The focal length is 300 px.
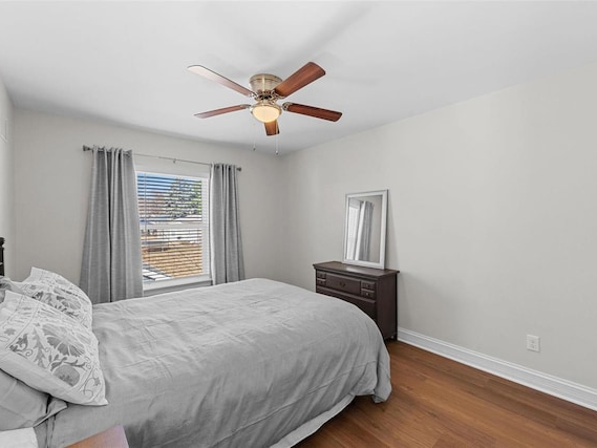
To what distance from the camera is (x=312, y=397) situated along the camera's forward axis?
1.72 metres

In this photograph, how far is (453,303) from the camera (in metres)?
2.82

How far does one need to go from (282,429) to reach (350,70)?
2.33 metres

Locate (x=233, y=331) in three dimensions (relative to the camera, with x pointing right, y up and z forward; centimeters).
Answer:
(-39, -65, 180)

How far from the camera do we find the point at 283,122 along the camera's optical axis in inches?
129

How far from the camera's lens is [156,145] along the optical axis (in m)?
3.62

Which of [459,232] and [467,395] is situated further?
[459,232]

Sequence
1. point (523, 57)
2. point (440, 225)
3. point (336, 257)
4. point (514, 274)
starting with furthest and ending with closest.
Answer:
point (336, 257), point (440, 225), point (514, 274), point (523, 57)

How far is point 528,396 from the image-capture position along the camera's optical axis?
222 centimetres

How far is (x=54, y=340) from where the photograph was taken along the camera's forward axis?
3.82 feet

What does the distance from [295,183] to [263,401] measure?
11.4 feet

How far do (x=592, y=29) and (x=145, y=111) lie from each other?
3.41 m

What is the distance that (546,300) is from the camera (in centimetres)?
228

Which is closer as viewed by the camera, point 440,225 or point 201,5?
point 201,5

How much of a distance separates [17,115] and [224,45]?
7.86 ft

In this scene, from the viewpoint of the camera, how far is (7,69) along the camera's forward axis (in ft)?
6.93

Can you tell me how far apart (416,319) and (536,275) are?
1186mm

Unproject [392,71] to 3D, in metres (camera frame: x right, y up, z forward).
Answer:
(0.69, 1.11, 2.17)

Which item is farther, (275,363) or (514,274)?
(514,274)

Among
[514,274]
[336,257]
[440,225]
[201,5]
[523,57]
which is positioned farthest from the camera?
[336,257]

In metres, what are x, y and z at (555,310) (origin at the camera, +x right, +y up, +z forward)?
(1.94, -0.65, 2.23)

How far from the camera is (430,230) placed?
299cm

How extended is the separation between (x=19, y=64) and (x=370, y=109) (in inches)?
109
